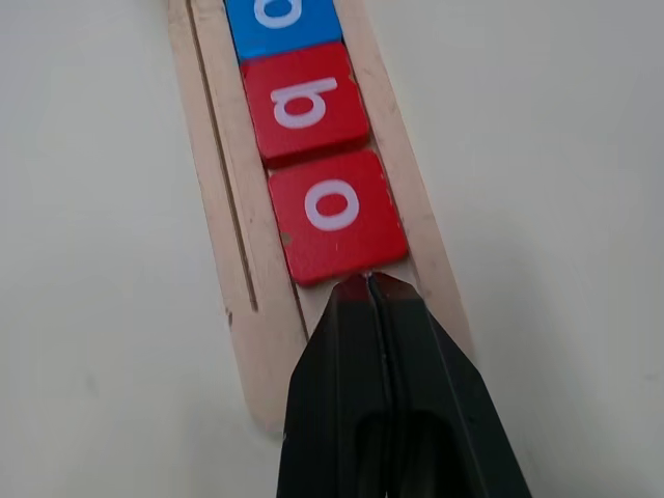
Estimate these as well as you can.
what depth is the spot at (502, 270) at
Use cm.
11.9 centimeters
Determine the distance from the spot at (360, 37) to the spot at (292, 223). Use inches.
2.5 inches
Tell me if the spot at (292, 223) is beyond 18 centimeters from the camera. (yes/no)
No
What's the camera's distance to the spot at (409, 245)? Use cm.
10.9 centimeters
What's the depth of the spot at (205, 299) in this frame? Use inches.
4.8 inches
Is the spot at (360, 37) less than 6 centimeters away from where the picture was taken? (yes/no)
No
